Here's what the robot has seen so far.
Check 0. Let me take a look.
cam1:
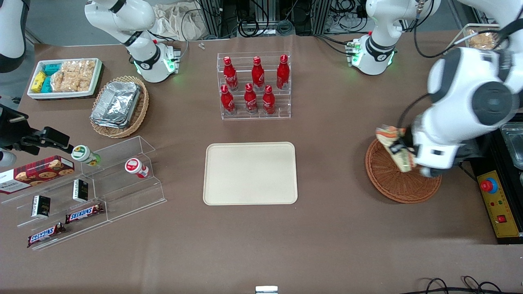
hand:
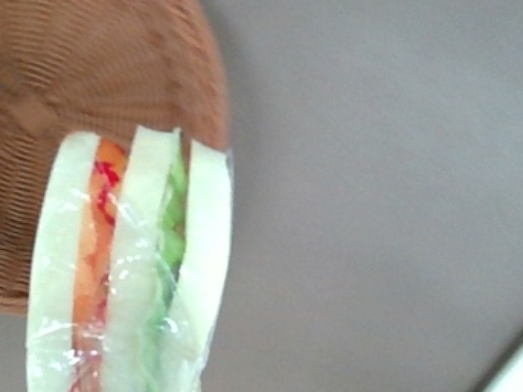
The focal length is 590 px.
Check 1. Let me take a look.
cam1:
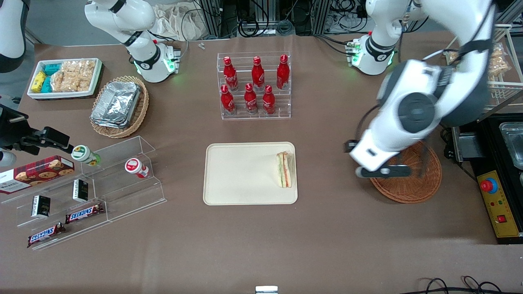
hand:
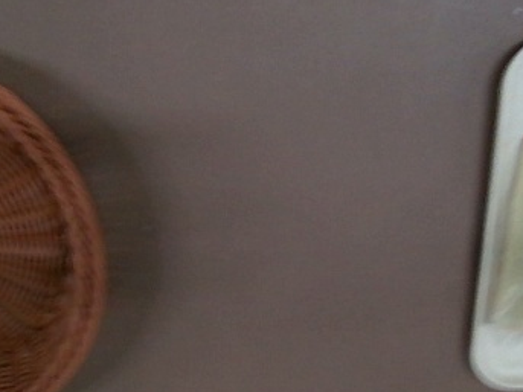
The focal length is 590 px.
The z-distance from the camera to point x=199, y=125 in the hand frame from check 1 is 435 mm.
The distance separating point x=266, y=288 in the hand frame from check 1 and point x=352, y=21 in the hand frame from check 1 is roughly 205 mm.
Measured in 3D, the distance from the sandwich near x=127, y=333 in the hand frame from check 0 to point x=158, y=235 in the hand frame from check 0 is 25 mm.
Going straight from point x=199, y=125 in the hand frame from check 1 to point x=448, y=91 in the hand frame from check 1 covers 177 mm.
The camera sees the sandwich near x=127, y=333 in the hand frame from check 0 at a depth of 132 mm.
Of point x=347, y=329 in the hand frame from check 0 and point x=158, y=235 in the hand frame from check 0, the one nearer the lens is point x=158, y=235 in the hand frame from check 0.
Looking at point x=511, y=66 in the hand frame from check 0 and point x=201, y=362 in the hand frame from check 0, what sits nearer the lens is point x=201, y=362 in the hand frame from check 0.
